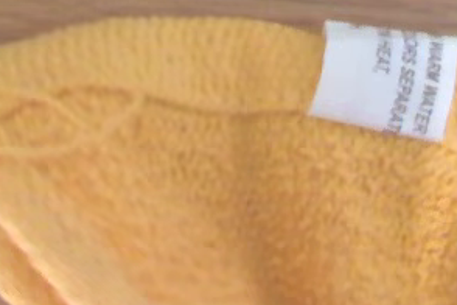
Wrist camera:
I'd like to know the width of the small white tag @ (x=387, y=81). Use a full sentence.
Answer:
From the image, the width of the small white tag @ (x=387, y=81) is estimated at 22 millimeters.
